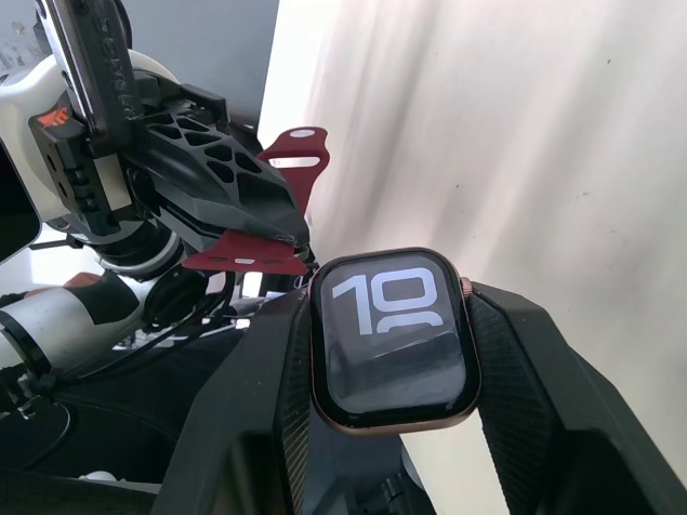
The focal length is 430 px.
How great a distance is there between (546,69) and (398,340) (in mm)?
117

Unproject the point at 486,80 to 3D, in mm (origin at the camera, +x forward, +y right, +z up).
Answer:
(176, 60, 74)

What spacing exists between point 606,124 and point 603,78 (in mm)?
15

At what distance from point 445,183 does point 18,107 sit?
165mm

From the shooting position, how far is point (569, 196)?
13.4 cm

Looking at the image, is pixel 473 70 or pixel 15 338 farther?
pixel 15 338

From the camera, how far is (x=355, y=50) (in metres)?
0.322

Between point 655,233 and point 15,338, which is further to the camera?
point 15,338

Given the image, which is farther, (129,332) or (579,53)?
(129,332)

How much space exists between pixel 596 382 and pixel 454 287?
0.120 ft

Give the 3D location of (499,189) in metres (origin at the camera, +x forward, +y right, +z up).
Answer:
(0.163, 0.060, 0.026)

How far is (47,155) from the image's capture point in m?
0.132

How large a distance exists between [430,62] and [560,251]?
0.437 ft

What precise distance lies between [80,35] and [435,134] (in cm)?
15.1

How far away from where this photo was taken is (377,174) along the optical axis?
0.874ft

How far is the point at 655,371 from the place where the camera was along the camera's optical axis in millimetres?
107

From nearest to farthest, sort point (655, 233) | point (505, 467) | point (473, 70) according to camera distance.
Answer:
point (505, 467) → point (655, 233) → point (473, 70)

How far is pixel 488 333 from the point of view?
0.083 metres

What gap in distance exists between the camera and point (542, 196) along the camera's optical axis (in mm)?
144

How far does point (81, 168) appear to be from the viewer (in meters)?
0.129

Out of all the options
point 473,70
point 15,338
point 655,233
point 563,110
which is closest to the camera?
point 655,233

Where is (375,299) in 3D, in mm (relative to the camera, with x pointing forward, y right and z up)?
(95, 7, -9)

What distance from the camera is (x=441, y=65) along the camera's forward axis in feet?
0.683
